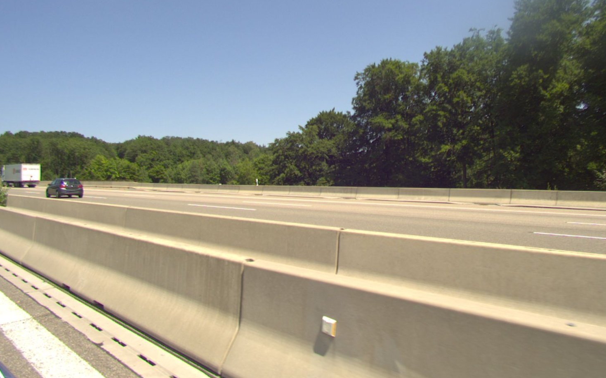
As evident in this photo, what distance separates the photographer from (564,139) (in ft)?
129

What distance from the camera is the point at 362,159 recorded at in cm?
6453

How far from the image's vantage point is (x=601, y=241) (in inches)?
350

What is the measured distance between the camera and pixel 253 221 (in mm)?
13202

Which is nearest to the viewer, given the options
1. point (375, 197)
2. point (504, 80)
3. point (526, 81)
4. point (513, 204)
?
point (513, 204)

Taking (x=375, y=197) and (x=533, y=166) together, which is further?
(x=533, y=166)

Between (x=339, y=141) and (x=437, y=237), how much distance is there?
197 ft

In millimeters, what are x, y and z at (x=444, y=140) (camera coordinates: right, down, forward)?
(20094, -6705, 57095)

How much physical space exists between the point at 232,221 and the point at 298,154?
60.4m

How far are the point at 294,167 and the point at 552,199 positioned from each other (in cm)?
4884

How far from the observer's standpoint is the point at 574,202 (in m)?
19.4

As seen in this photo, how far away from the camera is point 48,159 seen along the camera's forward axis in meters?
71.6

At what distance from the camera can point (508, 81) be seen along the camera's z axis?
42.6 metres

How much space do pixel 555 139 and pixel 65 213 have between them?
146 ft

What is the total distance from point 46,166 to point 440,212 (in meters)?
73.1

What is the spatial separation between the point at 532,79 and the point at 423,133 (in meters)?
16.0

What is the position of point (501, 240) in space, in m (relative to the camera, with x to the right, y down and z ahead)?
(4.41, 1.11, 8.96)

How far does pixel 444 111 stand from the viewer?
53144 mm

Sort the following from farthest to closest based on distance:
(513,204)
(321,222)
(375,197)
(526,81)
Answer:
1. (526,81)
2. (375,197)
3. (513,204)
4. (321,222)

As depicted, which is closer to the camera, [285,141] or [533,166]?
[533,166]

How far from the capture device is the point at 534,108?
43113 mm

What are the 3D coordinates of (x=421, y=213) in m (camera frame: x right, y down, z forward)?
(4.79, 0.96, 16.38)
